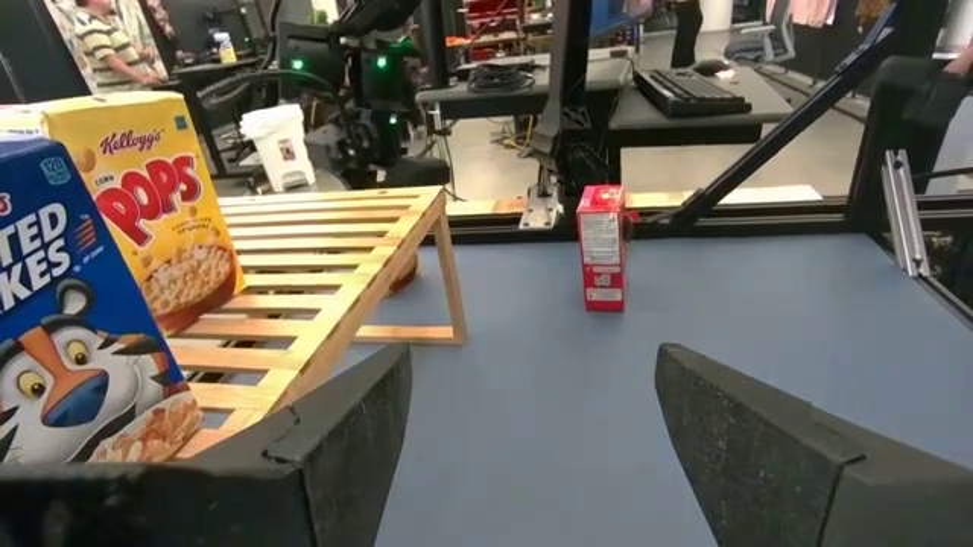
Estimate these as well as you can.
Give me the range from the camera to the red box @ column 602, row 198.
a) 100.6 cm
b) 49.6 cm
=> b
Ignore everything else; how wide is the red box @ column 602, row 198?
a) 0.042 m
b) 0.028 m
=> a
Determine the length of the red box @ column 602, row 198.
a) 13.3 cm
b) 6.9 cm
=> a
